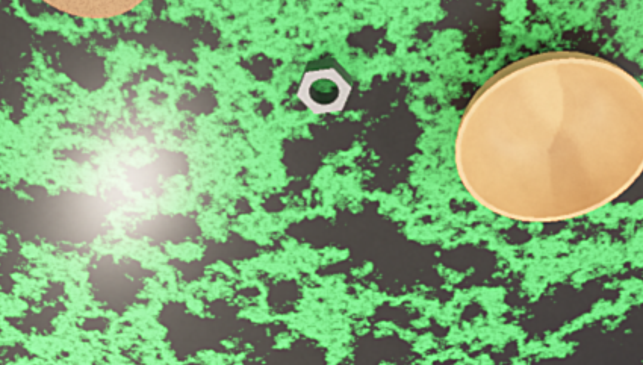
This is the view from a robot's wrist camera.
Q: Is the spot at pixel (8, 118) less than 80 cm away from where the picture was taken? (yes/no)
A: Yes.
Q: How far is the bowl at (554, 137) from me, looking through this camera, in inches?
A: 20.0 in.
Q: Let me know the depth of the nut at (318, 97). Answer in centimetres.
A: 49.3 cm.
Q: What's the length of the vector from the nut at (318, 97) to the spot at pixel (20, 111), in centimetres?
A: 21.9 cm.
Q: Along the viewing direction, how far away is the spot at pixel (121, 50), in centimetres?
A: 48.7 cm.
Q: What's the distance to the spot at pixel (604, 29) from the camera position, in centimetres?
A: 46.3 cm.
